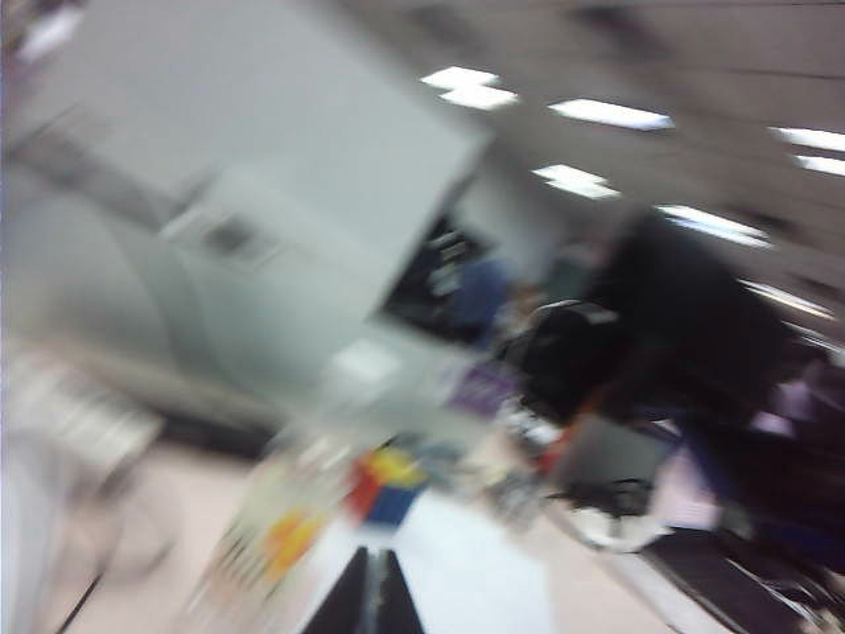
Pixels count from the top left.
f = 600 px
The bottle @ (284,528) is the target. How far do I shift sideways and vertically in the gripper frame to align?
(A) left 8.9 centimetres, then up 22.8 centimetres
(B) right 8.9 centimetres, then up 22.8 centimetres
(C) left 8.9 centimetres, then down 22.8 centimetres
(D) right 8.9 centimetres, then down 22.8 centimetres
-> (C)
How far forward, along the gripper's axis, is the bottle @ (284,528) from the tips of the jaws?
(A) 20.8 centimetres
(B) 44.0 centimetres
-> (A)
